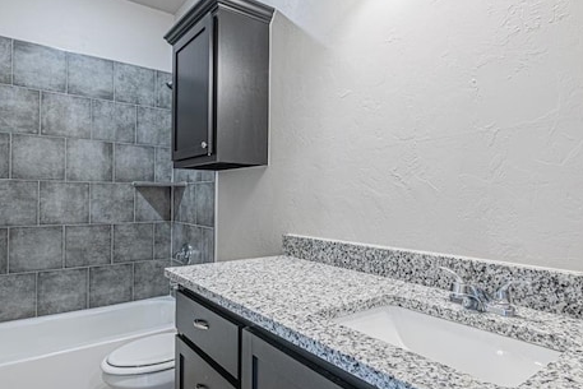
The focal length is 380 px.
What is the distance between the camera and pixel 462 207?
1.13 meters

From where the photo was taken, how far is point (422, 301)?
3.27 ft

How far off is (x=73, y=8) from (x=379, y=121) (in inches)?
98.5

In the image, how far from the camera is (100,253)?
2777mm

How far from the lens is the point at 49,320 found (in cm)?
250

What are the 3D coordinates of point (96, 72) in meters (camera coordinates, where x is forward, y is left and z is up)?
(2.74, 1.44, 0.90)

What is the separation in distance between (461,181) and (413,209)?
0.59ft

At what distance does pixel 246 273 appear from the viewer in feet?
4.32

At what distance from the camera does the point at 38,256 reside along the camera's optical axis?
99.7 inches

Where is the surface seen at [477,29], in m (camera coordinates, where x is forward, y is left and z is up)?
(1.10, -0.54, 0.47)

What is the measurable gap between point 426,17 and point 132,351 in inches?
82.1

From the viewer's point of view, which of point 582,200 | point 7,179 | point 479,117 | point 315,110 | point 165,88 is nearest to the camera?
point 582,200

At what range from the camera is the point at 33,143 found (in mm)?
2509

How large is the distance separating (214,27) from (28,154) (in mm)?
1673

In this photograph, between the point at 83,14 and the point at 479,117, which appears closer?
the point at 479,117

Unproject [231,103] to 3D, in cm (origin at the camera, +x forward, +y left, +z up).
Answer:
(180, 29, 43)

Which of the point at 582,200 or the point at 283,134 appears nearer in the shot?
the point at 582,200

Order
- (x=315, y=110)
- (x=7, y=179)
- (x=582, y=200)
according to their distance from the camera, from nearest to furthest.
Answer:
(x=582, y=200), (x=315, y=110), (x=7, y=179)

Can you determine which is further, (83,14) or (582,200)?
(83,14)

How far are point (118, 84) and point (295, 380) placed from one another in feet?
8.96

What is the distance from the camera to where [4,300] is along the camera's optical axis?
2.41 meters

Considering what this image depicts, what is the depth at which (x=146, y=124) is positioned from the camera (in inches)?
118

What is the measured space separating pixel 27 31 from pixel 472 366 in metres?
3.08
